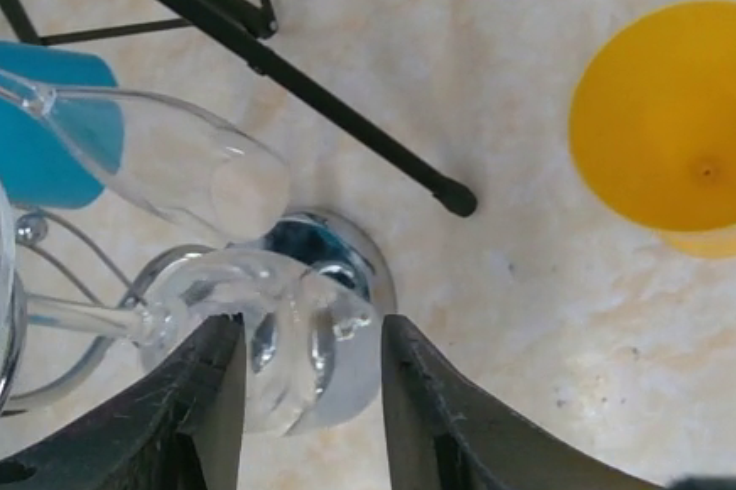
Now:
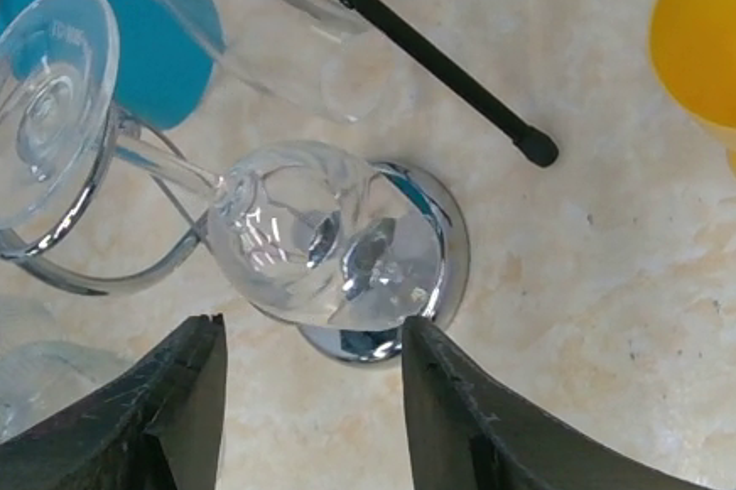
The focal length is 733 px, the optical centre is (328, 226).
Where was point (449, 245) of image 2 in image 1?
[375, 293]
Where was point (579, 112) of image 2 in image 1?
[495, 160]
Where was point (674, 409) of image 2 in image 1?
[601, 455]
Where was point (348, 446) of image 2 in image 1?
out of view
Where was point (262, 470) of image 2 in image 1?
out of view
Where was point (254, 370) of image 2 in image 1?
hidden
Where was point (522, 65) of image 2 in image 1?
[436, 112]
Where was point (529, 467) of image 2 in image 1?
on the gripper
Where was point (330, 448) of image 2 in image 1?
out of view
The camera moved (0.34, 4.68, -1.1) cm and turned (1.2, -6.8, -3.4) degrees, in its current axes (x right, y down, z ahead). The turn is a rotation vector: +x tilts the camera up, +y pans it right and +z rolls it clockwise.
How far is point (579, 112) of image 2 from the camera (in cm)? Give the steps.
Match in image 1: (495, 160)
Lens distortion: small
Without the rotation = (495, 160) rotated by (-1.2, 6.8, 3.4) degrees = (592, 186)
Shift in y = 186 - 112 = 74 px
Pixels from centre = 186 - 226 = -40 px
Depth = (focal length * move down - pixels from centre * move ahead) / shift = (733 * 4.68 - (-40) * (-1.1)) / 74 = (3430.44 - 44) / 74 = 3386.44 / 74 = 45.8 cm
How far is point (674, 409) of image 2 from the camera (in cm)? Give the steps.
Match in image 1: (601, 455)
Lens distortion: small
Without the rotation = (601, 455) rotated by (-1.2, 6.8, 3.4) degrees = (692, 504)
Shift in y = 504 - 409 = 95 px
Pixels from centre = 504 - 226 = 278 px
Depth = (focal length * move down - pixels from centre * move ahead) / shift = (733 * 4.68 - 278 * (-1.1)) / 95 = (3430.44 - (-305.8)) / 95 = 3736.24 / 95 = 39.3 cm
